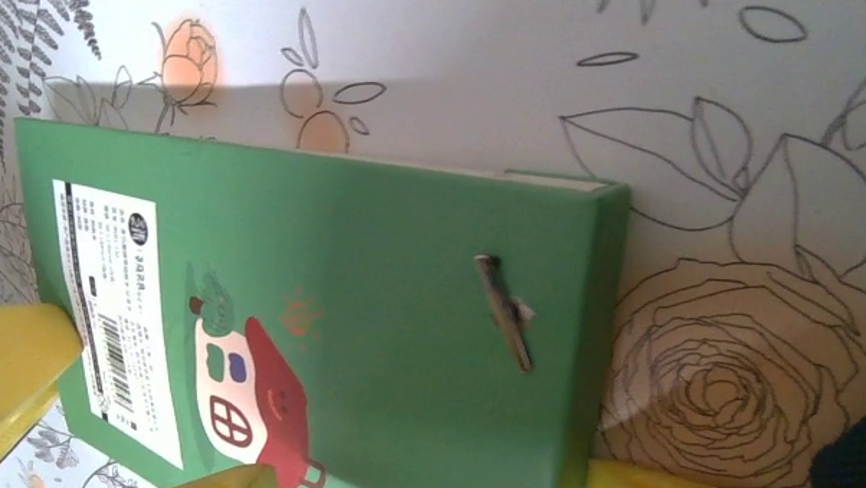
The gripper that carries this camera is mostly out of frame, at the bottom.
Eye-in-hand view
**To aim at the green book at (387,290), where should the TCP go, across and up or down (cm)? A rough figure will do. Write numbers in words.**
Left one centimetre / up three centimetres

